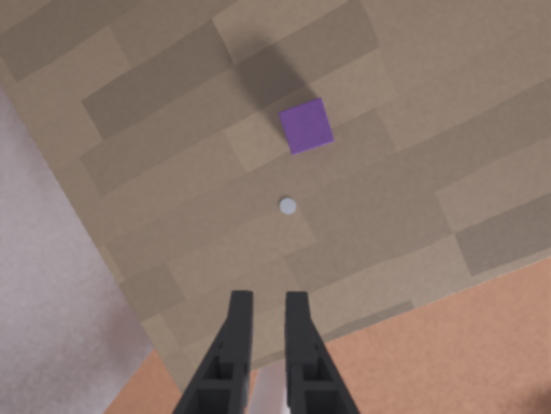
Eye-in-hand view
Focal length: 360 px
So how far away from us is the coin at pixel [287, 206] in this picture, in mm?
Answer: Estimated at 423 mm.
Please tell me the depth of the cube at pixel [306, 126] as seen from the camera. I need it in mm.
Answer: Approximately 361 mm.
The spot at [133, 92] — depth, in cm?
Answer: The camera is 42.3 cm from the spot at [133, 92].
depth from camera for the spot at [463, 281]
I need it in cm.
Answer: Roughly 41.6 cm.
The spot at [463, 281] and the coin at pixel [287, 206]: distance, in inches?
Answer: That's roughly 8.7 in.
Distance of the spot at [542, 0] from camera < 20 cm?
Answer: No.
